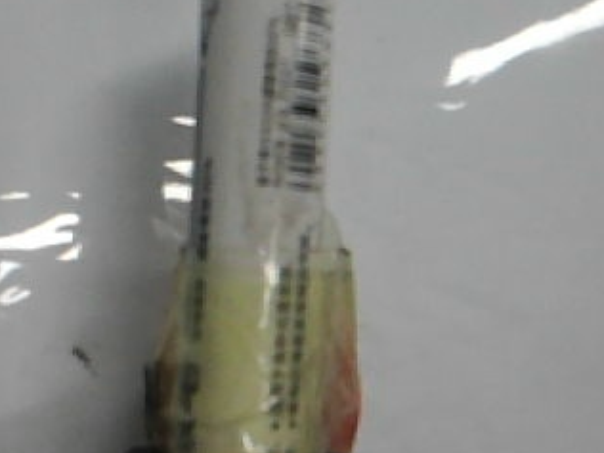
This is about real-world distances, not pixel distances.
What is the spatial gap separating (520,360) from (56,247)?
0.267 feet

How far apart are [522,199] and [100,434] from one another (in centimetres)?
8.1

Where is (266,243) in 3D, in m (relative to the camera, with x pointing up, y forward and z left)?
(-0.002, 0.092, 0.003)

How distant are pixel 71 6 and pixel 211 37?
0.173 ft

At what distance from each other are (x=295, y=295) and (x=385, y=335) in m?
0.068

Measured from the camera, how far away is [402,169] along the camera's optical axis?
0.522 ft

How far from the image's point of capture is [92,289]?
14.1 cm

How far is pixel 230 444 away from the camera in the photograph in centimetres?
9.2

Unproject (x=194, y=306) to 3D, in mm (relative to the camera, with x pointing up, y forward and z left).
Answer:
(-8, 94, 11)

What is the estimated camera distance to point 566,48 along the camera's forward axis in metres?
0.168

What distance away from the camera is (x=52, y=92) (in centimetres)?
13.8

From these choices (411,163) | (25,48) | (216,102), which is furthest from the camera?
(411,163)

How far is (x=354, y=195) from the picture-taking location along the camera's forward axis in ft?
0.513

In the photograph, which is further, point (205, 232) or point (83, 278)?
point (83, 278)

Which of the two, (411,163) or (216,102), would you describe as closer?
(216,102)

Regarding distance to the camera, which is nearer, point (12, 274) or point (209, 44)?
point (209, 44)

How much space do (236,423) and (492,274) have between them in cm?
8.3

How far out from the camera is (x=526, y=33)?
16.6cm

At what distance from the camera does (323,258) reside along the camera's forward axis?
0.095 m

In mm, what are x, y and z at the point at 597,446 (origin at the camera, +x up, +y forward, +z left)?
(-39, 170, -52)

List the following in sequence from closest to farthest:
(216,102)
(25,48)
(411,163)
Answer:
(216,102)
(25,48)
(411,163)

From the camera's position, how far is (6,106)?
0.136m

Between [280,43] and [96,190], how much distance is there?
2.29 inches
